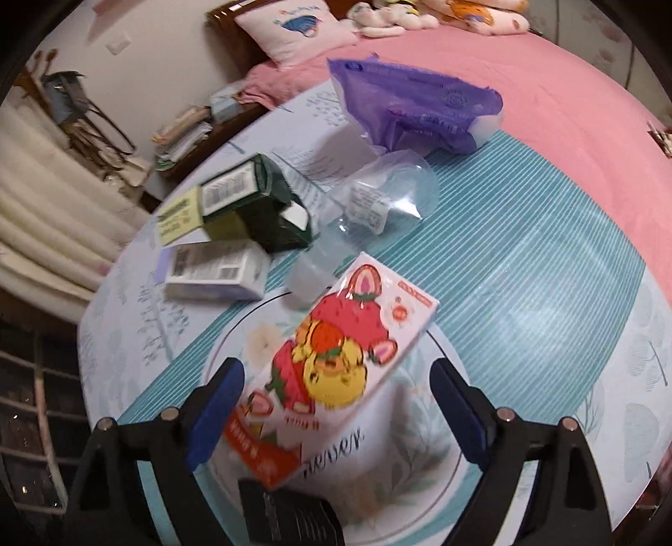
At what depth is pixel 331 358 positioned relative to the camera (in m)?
0.123

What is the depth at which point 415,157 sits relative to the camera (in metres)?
0.158

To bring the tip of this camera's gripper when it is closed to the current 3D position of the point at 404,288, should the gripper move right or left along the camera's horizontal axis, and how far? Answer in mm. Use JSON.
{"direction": "right", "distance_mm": 33}

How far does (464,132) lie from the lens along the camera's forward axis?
0.172m

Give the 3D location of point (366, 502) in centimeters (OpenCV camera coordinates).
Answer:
(1.8, 13.7, 12.3)

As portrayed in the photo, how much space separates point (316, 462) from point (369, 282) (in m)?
0.121

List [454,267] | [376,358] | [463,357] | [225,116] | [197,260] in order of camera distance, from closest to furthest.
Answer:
[376,358]
[463,357]
[454,267]
[197,260]
[225,116]

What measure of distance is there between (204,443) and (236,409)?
0.062 m

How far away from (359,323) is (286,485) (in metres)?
0.128

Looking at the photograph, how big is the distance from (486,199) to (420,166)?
6.5 cm

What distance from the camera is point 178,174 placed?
736mm

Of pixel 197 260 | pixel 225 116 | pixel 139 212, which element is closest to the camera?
pixel 197 260

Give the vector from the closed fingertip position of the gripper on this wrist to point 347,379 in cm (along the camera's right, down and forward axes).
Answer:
(0.4, 0.7, -1.2)

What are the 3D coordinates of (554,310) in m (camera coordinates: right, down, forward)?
(0.149, 0.015, 0.130)

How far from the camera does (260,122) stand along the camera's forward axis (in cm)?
30.8

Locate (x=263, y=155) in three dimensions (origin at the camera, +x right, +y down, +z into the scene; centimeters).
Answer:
(-4.4, -7.9, 13.4)

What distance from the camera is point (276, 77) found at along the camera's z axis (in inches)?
25.97

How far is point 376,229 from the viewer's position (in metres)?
0.177

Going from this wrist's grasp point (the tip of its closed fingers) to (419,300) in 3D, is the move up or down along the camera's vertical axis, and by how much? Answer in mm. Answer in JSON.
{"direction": "up", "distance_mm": 31}

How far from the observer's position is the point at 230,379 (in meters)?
0.097

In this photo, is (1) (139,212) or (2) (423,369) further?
(1) (139,212)

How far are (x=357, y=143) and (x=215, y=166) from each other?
0.647ft

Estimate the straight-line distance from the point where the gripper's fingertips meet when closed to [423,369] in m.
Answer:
0.055

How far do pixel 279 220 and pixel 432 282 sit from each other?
11.2 centimetres

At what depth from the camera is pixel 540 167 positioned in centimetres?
16.6

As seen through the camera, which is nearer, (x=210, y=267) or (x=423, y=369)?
(x=423, y=369)

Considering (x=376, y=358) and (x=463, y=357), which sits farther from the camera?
(x=463, y=357)
